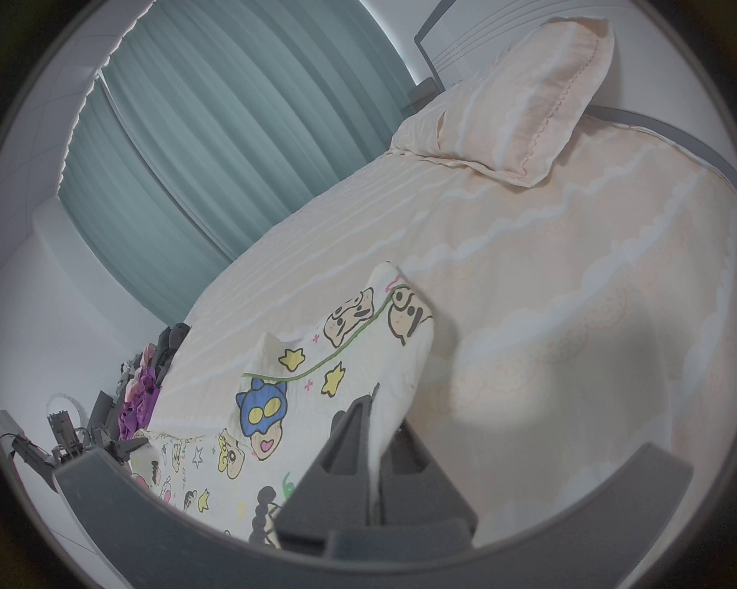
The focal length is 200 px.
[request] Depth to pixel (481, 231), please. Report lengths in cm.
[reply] 14.0 cm
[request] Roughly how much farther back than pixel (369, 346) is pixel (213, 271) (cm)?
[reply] 131.6 cm
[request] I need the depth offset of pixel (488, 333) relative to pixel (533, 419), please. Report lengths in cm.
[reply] 3.4 cm
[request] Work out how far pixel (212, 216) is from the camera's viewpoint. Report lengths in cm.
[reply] 116.4 cm
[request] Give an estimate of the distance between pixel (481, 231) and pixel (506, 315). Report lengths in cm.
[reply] 8.1 cm
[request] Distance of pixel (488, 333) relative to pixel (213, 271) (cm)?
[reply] 193.4 cm
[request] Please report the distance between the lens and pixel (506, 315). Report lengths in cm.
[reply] 9.0 cm
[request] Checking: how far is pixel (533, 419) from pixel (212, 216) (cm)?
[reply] 175.1 cm
